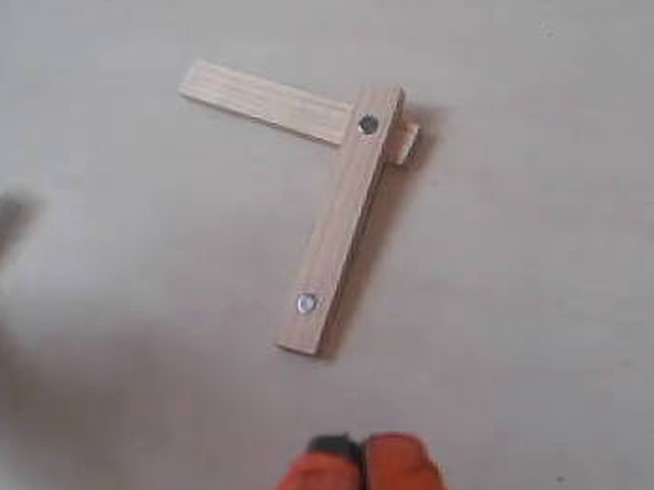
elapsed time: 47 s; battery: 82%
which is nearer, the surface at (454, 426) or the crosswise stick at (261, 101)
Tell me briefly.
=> The surface at (454, 426), I think.
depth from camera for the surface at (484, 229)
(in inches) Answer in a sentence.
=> I'd say 13.5 in.
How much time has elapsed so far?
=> So far, 47 seconds have elapsed.
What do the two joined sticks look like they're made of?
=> Light-coloured wood
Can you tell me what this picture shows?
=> Two flat sticks, joined near one end, lie on a pale surface, with orange-red and black gripper tips at the bottom edge.
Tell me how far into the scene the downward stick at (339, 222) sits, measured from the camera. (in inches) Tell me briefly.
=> Roughly 13.7 in from the viewpoint.
